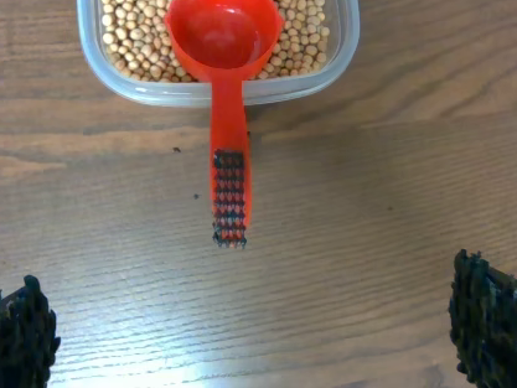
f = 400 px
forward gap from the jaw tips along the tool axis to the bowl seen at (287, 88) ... 6.0 in
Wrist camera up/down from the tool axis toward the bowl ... Up
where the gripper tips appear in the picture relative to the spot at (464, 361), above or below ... Above
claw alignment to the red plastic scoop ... 0.4 in left / 1.9 in up
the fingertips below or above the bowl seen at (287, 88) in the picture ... Below
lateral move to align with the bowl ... 1.0 in right
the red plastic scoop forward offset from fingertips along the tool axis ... 7.1 in
